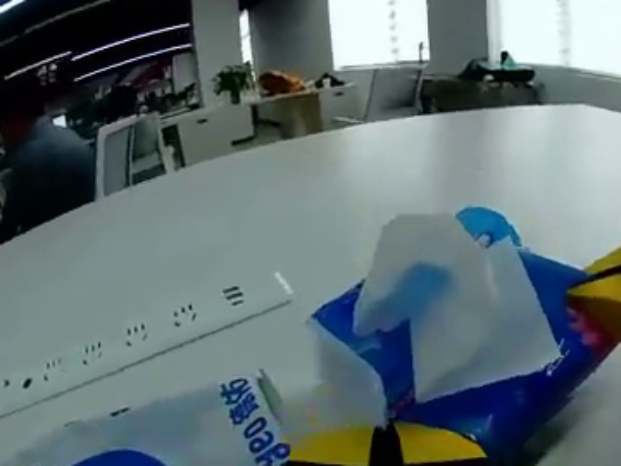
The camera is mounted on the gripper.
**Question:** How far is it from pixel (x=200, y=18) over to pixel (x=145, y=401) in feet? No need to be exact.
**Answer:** They're about 19 feet apart.

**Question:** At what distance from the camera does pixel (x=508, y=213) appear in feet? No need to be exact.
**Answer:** 1 foot.

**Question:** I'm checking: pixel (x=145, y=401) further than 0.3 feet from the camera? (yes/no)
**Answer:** Yes

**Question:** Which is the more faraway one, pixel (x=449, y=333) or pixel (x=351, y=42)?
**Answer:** Pixel (x=351, y=42) is farther.

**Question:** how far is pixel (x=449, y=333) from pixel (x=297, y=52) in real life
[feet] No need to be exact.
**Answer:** It's about 17 feet.

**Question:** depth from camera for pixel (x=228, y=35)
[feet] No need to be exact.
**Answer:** Roughly 16 feet.

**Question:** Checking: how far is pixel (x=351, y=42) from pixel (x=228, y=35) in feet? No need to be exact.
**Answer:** Straight line: 8 feet.

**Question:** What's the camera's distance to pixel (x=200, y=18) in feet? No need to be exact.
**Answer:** 15 feet or so.

